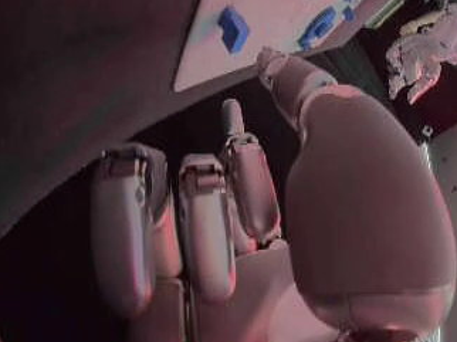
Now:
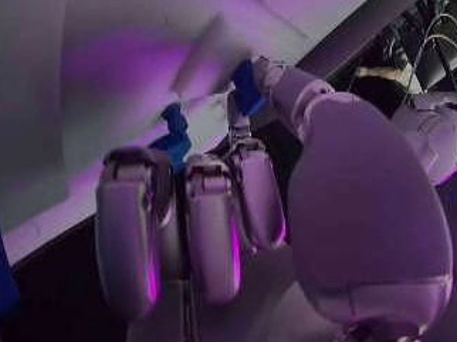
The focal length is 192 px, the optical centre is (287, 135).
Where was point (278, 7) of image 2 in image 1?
out of view
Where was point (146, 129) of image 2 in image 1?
out of view
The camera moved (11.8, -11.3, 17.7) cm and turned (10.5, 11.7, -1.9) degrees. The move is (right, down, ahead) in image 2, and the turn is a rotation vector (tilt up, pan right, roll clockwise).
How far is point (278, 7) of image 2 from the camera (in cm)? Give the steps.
Same point in image 1: out of view, so can't triangulate
Estimated depth: about 9.9 cm
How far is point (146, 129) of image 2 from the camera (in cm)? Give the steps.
Same point in image 1: out of view, so can't triangulate
Estimated depth: about 11.6 cm
